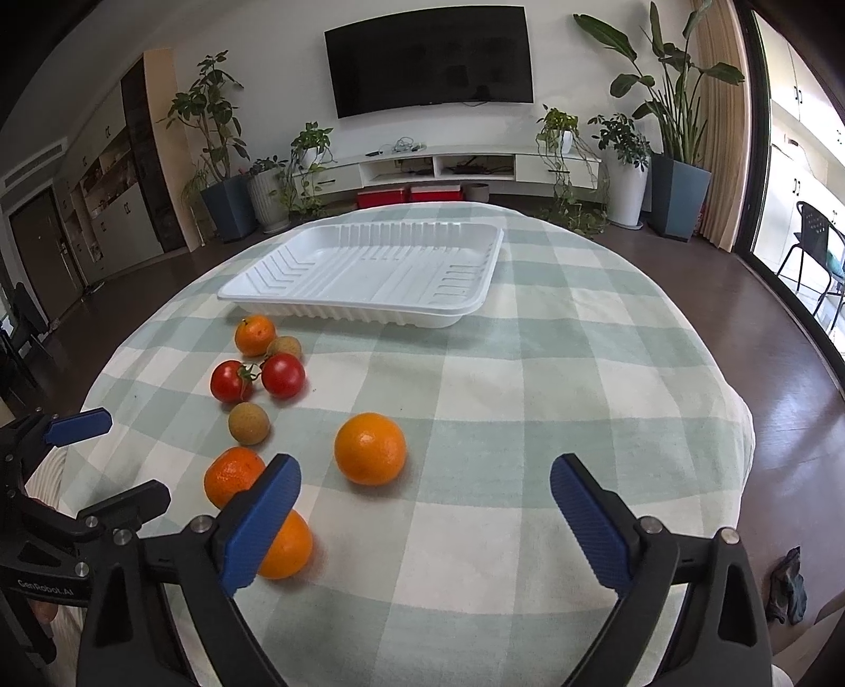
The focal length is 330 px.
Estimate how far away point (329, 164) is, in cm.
194.5
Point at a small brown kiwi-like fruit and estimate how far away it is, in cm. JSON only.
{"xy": [247, 418], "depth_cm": 17.8}
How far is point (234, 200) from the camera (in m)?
2.033
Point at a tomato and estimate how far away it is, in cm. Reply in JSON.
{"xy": [283, 373], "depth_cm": 20.6}
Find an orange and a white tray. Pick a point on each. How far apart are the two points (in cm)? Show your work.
Orange: at (371, 442), depth ≈ 14.7 cm
White tray: at (426, 272), depth ≈ 33.8 cm
Offset in the image plane ≈ 13.9 cm
Depth offset = 33.8 - 14.7 = 19.1 cm
Total distance = sqrt(offset in the image plane^2 + depth offset^2) = sqrt(13.9^2 + 19.1^2) = 23.6 cm
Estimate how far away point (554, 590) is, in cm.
11.2
